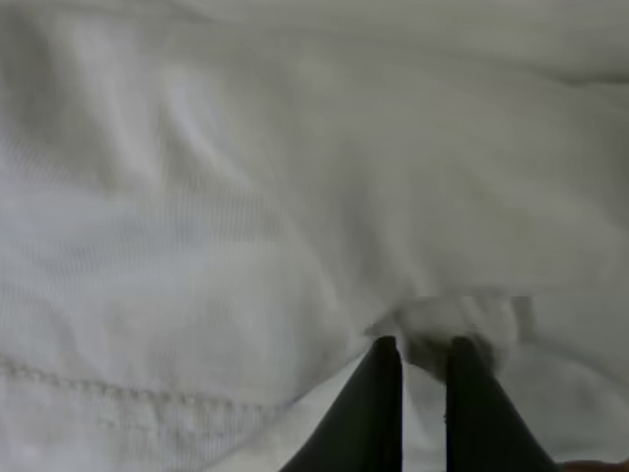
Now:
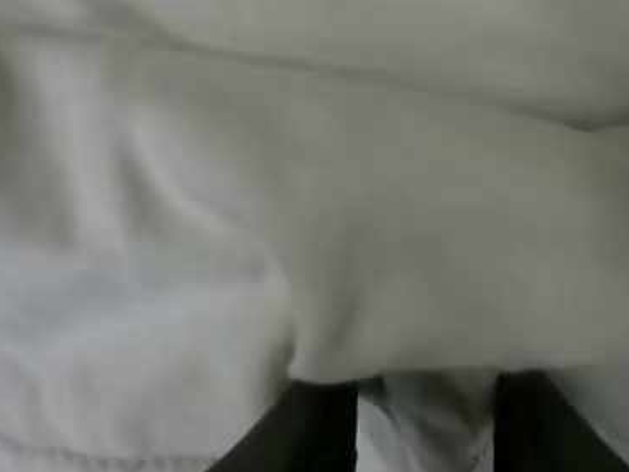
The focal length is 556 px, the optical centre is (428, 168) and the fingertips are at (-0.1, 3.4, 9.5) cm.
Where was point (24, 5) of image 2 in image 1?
out of view
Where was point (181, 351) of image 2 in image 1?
[208, 292]
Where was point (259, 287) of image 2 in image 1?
[280, 232]
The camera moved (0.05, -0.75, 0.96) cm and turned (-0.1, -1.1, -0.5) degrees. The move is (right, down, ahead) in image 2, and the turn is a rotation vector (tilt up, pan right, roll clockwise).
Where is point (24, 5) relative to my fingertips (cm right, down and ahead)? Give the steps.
Same point in image 1: out of view, so can't triangulate
Depth by eye: about 8.6 cm
Right of the camera: about -6.4 cm
Down from the camera: about -2.6 cm
From the fingertips = (right, down, depth) - fingertips = (-6.4, -2.6, 8.6) - (-0.1, 3.4, 9.5) = (-6.3, -6.0, -0.9) cm
Between the fingers? no
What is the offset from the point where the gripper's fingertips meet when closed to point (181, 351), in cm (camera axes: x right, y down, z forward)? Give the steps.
Same point in image 1: (208, 292)
Lens distortion: small
With the camera's turn undone = (208, 292) rotated by (0.1, 1.1, 0.5) degrees = (219, 288)
Shift in y = 288 - 351 = -63 px
Pixels from centre = 288 - 168 = 120 px
Depth = (focal length * move down - pixels from centre * move ahead) / shift = (556 * (-0.75) - 120 * 0.96) / (-63) = (-417 - 115.2) / (-63) = -532.2 / (-63) = 8.4 cm
Right of the camera = (x - centre x) * depth / focal length = (181 - 428) * 8.4 / 556 = -3.7 cm
Down from the camera = (y - centre y) * depth / focal length = (351 - 168) * 8.4 / 556 = 2.8 cm
From the fingertips = (right, down, depth) - fingertips = (-3.7, 2.8, 8.4) - (-0.1, 3.4, 9.5) = (-3.6, -0.6, -1.1) cm
Between the fingers? maybe
